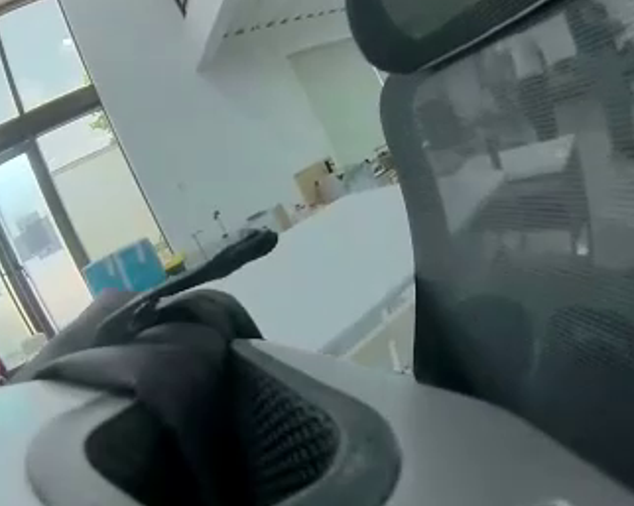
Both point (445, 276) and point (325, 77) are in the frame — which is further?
point (325, 77)

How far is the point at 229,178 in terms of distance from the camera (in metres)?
3.056

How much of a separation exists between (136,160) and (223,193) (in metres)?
1.011

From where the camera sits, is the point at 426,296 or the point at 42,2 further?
the point at 42,2

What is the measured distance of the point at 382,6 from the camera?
0.807ft

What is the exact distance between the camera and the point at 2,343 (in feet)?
7.251

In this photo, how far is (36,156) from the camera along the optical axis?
2.096m

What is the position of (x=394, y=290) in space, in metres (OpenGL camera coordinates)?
(0.114, -0.056, -0.457)

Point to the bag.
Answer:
(172, 369)

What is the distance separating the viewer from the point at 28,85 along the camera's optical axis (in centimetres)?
187.4

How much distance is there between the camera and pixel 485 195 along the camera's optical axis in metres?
0.296

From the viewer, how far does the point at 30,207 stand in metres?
2.149

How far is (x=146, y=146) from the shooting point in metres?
2.581

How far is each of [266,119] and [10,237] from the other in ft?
10.578

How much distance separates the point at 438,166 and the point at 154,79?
3.284 metres

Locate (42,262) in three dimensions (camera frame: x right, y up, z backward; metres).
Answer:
(-2.827, -0.246, -2.307)

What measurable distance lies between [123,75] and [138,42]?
0.445 metres
